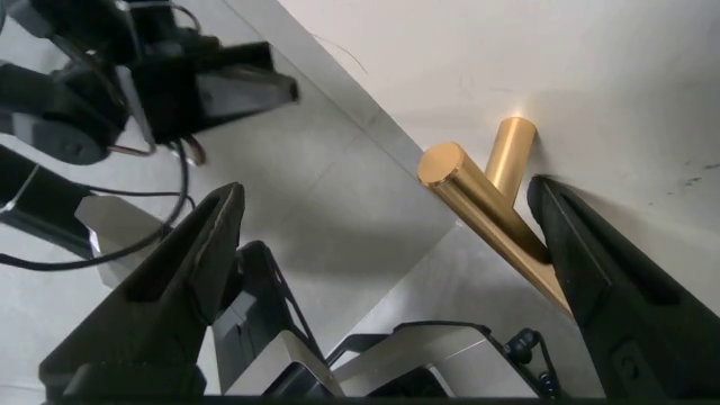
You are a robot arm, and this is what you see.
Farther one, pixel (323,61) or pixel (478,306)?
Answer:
Pixel (478,306).
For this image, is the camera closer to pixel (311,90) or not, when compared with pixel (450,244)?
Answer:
Yes.
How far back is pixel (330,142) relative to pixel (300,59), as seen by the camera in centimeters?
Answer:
About 11.8 centimeters.
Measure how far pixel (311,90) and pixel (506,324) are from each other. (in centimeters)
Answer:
About 59.3 centimeters.
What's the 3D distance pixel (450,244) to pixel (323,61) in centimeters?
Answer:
About 56.7 centimeters.
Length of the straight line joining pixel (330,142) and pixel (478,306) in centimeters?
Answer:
About 48.6 centimeters.
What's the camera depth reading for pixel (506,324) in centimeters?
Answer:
About 74.8 centimeters.
